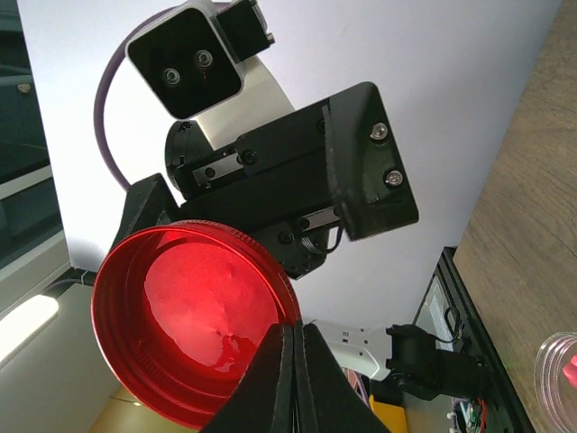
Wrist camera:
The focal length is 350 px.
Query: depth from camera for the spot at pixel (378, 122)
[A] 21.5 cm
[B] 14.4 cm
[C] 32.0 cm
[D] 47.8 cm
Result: B
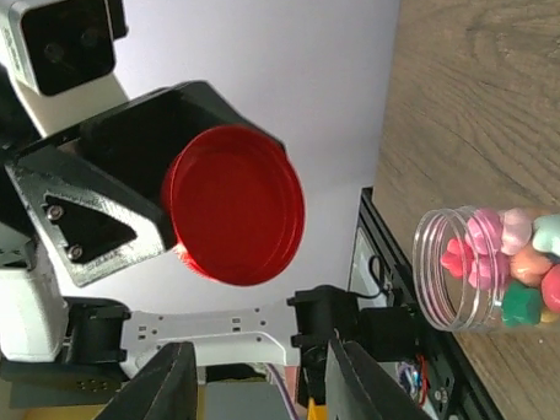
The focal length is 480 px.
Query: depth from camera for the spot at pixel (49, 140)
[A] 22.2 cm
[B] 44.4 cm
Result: A
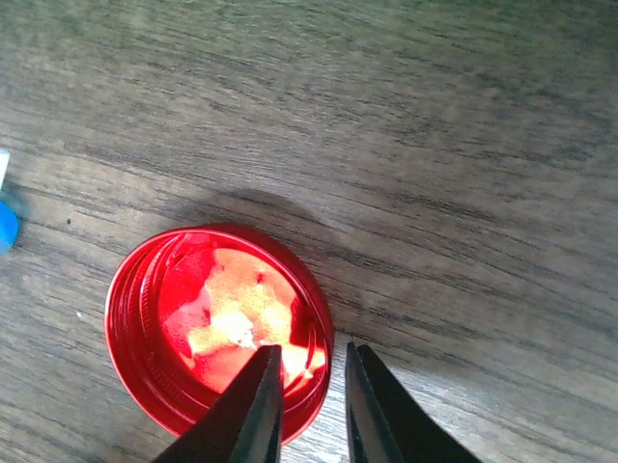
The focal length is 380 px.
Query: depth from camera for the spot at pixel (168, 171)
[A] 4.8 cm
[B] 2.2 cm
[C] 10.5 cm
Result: C
